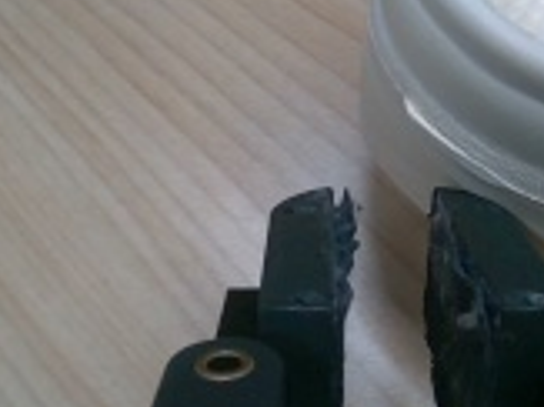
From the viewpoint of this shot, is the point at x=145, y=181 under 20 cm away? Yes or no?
yes
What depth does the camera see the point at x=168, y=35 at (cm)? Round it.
18
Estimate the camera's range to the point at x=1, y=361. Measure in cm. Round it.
14
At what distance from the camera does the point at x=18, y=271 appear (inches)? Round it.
6
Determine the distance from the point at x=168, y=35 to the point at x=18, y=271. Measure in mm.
66
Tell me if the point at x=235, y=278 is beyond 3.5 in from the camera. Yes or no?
yes
